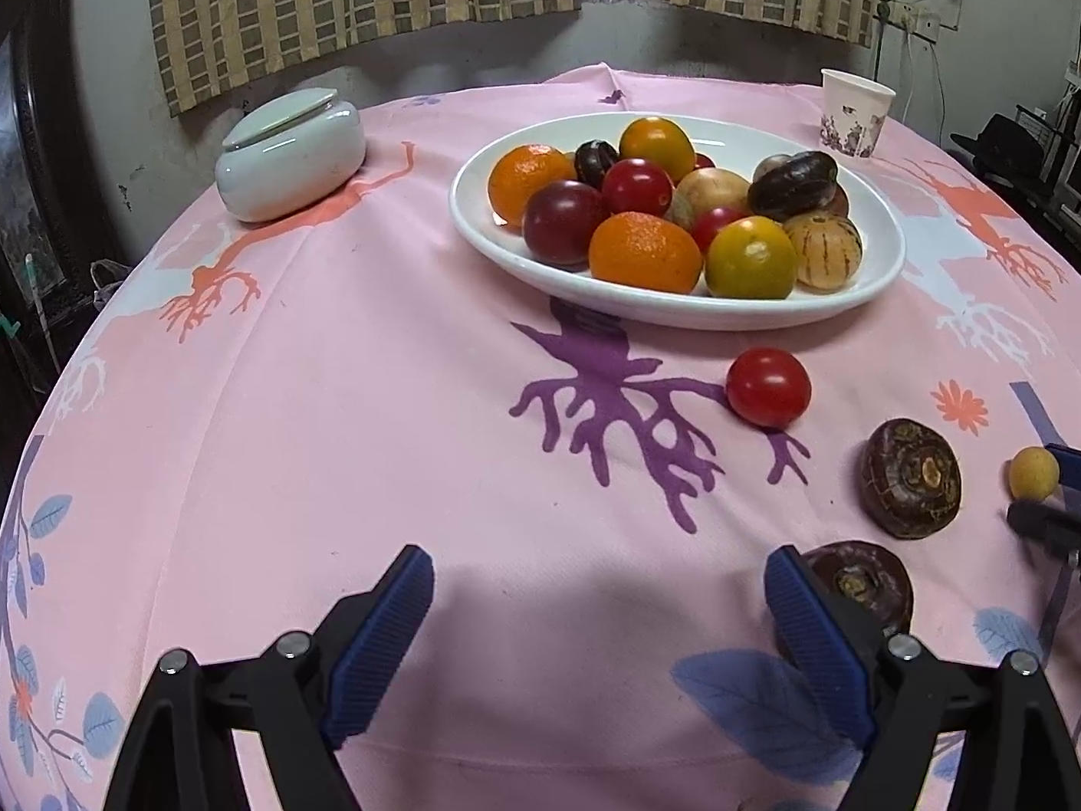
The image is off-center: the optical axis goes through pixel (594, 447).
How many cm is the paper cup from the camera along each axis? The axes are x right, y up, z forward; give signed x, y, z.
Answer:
[22.4, 27.4, 29.5]
